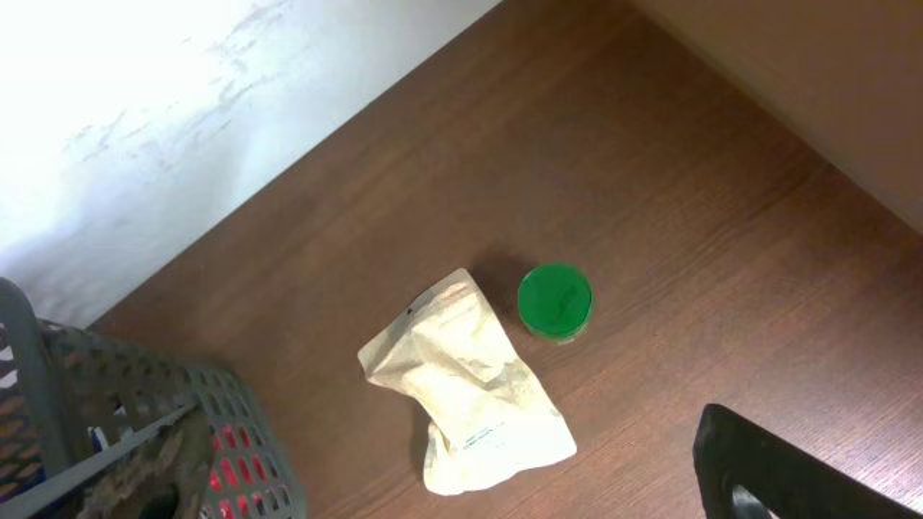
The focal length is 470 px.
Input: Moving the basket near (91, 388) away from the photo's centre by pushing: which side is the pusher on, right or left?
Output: Right
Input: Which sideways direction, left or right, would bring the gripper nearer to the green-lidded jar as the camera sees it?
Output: Right
